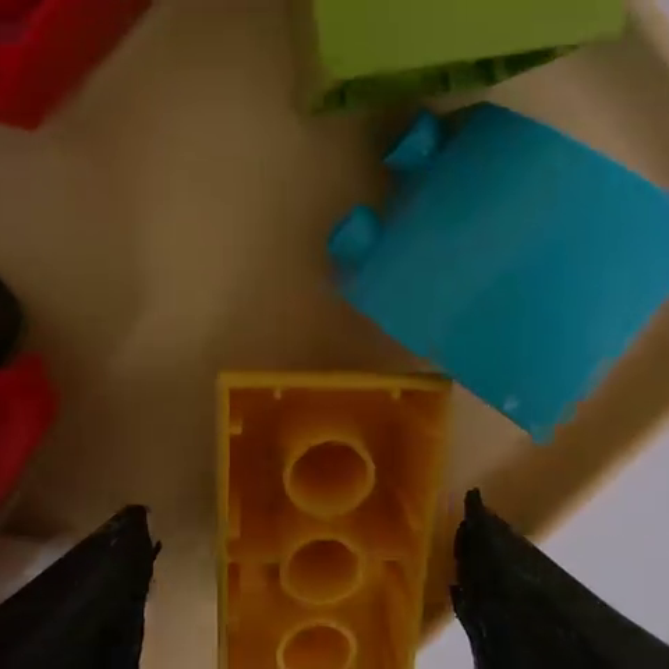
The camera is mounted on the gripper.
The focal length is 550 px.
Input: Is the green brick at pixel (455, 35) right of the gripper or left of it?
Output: right
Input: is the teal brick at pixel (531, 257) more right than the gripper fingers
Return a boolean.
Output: true
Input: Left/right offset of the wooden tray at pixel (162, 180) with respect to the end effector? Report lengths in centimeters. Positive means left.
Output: +2.2
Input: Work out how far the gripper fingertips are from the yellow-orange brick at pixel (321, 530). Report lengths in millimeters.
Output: 15
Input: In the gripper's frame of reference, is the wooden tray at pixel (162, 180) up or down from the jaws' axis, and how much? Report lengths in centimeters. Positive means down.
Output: -5.7
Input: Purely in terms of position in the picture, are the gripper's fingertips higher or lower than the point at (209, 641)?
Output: higher
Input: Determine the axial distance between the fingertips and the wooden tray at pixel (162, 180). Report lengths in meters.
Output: 0.019
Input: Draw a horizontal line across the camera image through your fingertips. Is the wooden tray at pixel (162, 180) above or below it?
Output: above
